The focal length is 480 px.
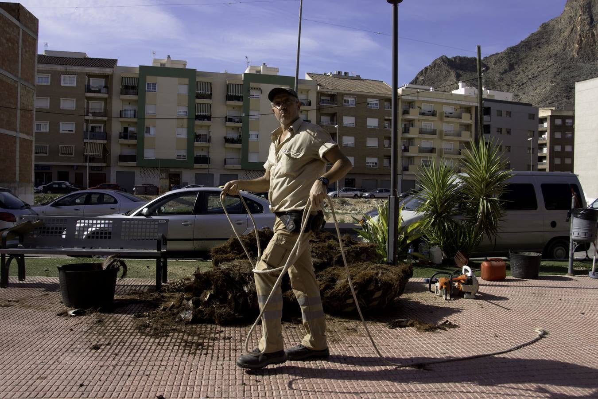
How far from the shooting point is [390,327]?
4832 millimetres

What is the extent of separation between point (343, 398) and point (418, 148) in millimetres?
70735

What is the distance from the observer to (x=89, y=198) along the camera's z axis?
44.9 feet

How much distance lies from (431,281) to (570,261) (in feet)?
10.2

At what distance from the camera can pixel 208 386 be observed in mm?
3299

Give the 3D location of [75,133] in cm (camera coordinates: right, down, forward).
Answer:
(-2801, -832, 6012)

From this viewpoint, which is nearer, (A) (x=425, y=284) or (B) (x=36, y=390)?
(B) (x=36, y=390)

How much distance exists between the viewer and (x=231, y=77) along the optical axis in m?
63.5

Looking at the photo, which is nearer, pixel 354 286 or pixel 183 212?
pixel 354 286

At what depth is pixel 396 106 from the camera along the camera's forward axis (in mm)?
7820

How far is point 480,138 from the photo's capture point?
10.3m

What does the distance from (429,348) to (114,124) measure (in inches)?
2456

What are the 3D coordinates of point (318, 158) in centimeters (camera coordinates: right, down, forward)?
(15, -32, 372)

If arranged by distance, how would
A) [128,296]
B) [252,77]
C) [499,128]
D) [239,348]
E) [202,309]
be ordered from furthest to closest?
[499,128] → [252,77] → [128,296] → [202,309] → [239,348]

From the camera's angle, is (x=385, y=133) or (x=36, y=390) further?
(x=385, y=133)

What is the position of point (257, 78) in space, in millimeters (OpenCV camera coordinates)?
(-5431, -15829, 62781)

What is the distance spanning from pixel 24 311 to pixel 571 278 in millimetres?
7813

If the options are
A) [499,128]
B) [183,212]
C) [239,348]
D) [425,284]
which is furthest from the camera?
[499,128]

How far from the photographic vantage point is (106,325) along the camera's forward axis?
4641mm

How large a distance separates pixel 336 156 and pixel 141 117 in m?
60.6

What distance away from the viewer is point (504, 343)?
4402 mm

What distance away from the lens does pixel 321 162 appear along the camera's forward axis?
3777 millimetres

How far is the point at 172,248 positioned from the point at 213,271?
434cm
